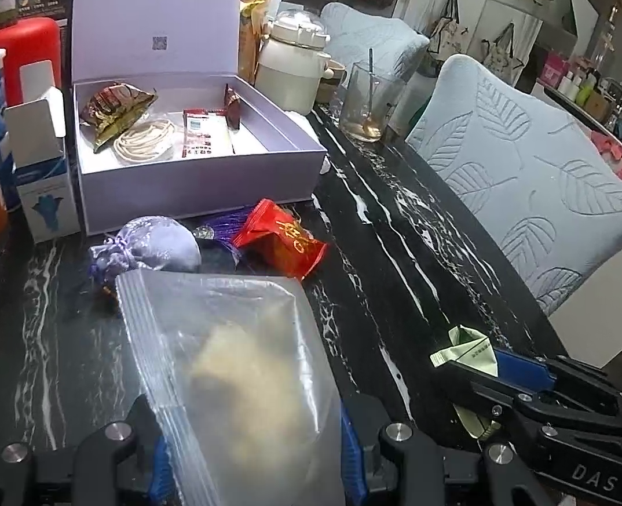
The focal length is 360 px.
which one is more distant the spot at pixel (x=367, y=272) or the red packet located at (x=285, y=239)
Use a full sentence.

For the spot at pixel (x=367, y=272) versus the red packet located at (x=285, y=239), the deeper object is the spot at pixel (x=367, y=272).

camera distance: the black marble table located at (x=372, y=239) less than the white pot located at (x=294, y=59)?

yes

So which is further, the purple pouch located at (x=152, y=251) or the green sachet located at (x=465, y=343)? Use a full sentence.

Of the purple pouch located at (x=152, y=251) and the green sachet located at (x=465, y=343), the more distant from the viewpoint is the purple pouch.

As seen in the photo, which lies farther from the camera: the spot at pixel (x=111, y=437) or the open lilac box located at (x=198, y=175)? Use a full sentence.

In this photo, of the spot at pixel (x=111, y=437) and the open lilac box located at (x=198, y=175), the more distant one is the open lilac box located at (x=198, y=175).

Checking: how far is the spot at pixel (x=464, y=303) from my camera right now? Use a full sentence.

In this image, the depth of the spot at pixel (x=464, y=303) is roughly 328 mm.

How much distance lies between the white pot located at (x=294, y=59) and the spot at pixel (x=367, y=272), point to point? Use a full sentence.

In the real scene, the white pot located at (x=294, y=59) and the spot at pixel (x=367, y=272) are separated by 313 mm, point to point.

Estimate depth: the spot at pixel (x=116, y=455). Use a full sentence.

From the lens, the spot at pixel (x=116, y=455) is about 62 mm away.

